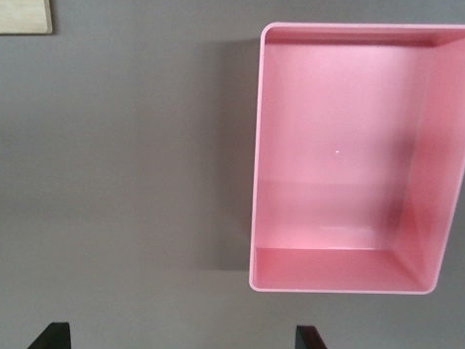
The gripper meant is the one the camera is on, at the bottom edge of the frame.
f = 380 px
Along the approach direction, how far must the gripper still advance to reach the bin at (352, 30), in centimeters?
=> 25.8 centimeters
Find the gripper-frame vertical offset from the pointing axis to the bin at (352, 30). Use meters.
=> 0.202 meters up
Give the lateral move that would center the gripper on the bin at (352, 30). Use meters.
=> 0.161 meters to the right
